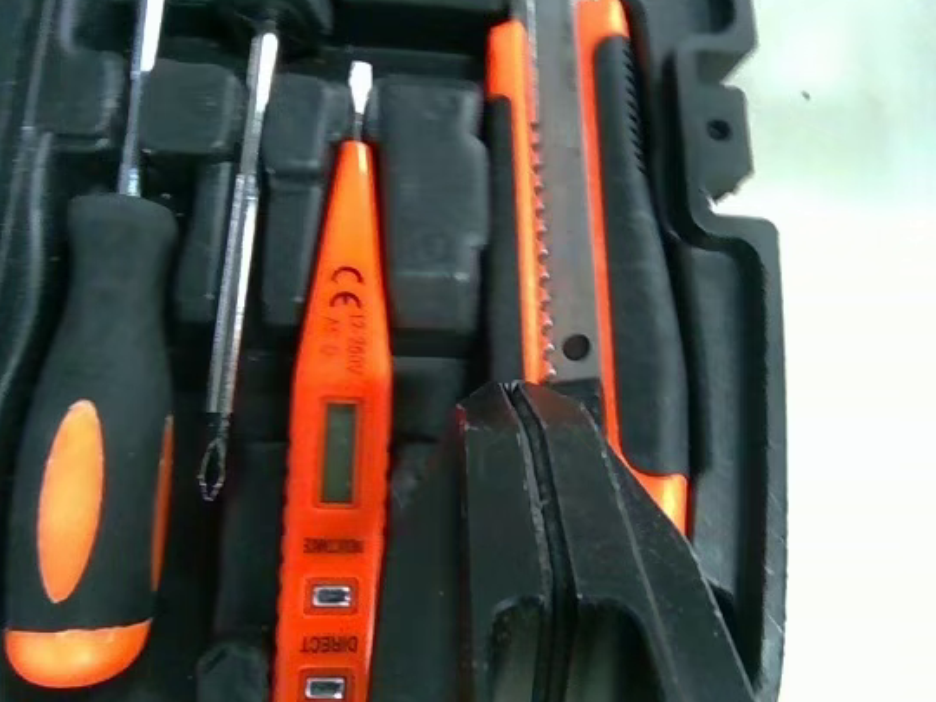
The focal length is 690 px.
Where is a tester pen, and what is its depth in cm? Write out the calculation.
Pixel: (328, 474)
Opposite edges: (292, 397), (390, 404)
Size in the image = √((390 − 292)² + (404 − 397)²) = 98 px
Real size ≈ 1.7 cm
Depth = focal length × real size / size in the image = 690 × 1.7 / 98 = 12.0 cm
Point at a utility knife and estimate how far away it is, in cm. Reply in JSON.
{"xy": [593, 281], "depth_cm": 12.9}
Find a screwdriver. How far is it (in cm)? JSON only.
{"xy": [84, 474], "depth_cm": 10.7}
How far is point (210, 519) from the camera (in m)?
0.12
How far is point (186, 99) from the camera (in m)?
0.13
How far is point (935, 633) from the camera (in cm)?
13.9
